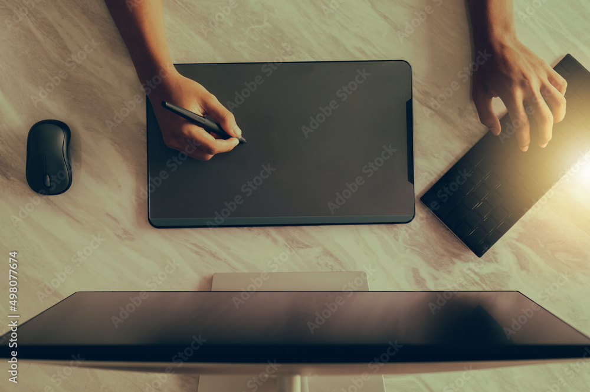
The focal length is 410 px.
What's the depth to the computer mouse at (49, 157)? Somewhere near 55.2 cm.
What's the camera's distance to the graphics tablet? It's about 55.7 cm away.
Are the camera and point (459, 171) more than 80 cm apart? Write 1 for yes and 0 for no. 0
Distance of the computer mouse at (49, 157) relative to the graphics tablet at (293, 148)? About 33.1 cm.
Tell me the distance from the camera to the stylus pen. Close to 51.9 cm.
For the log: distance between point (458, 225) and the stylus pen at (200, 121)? ~36.8 cm
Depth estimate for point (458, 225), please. Depth: 55.0 cm.
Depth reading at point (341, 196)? Close to 55.3 cm.
